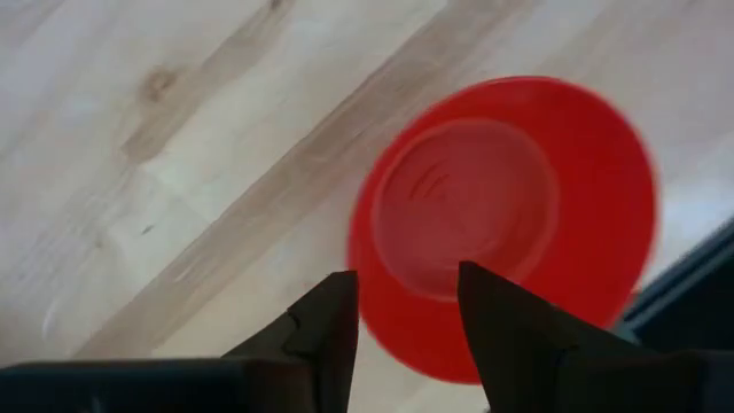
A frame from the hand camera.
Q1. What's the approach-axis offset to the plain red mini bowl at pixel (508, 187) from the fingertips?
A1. 6.0 cm

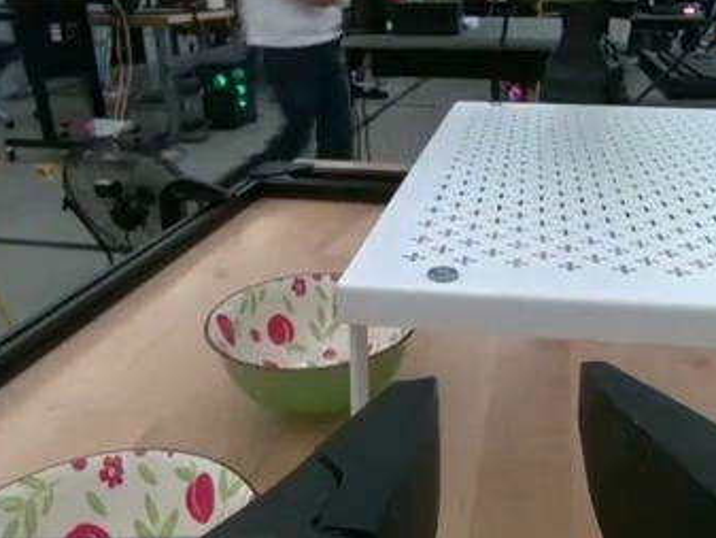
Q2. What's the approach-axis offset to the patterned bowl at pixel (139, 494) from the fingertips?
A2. 13.4 cm

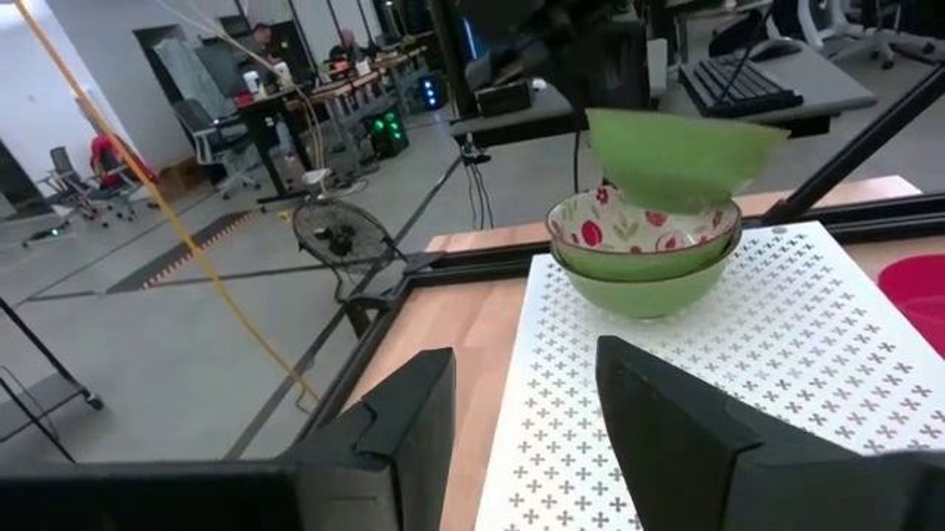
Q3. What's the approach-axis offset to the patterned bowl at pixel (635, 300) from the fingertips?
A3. 17.2 cm

